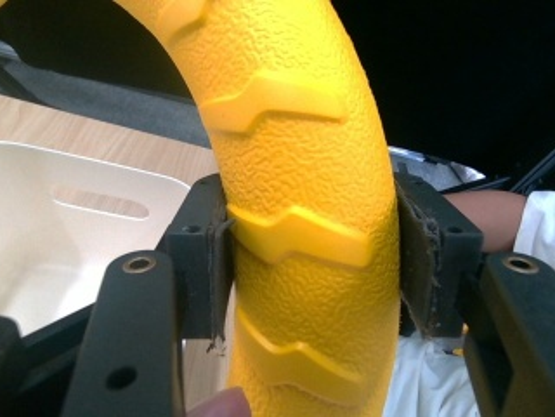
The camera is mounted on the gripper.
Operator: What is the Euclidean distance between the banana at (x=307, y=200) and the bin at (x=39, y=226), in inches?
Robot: Measured in 3D, the distance from the banana at (x=307, y=200) to the bin at (x=39, y=226) is 13.5 inches.
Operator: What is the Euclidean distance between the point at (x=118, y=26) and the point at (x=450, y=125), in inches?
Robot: Measured in 3D, the distance from the point at (x=118, y=26) to the point at (x=450, y=125) is 47.3 inches.
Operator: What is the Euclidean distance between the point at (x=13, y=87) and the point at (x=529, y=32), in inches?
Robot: Measured in 3D, the distance from the point at (x=13, y=87) to the point at (x=529, y=32) is 66.4 inches.
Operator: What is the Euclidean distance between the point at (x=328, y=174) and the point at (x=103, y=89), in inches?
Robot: Measured in 3D, the distance from the point at (x=328, y=174) to the point at (x=103, y=89) is 64.7 inches.
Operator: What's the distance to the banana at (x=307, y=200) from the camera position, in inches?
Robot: The banana at (x=307, y=200) sits 3.2 inches from the camera.
